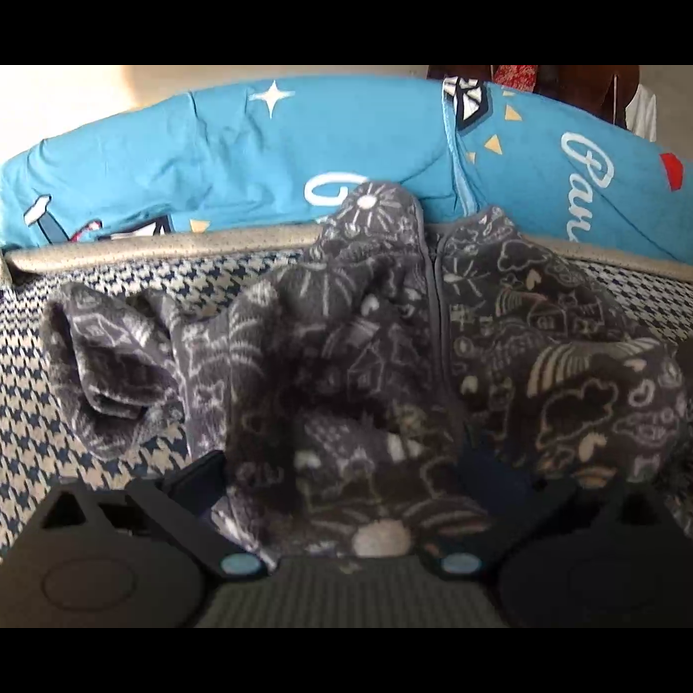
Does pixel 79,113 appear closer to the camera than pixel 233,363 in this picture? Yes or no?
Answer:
no
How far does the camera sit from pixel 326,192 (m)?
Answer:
0.36 metres
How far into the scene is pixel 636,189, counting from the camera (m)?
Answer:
0.34 metres
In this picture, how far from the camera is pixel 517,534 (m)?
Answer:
0.07 metres
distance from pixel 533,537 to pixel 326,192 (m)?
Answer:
0.36 metres
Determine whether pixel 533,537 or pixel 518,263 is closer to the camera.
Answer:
pixel 533,537
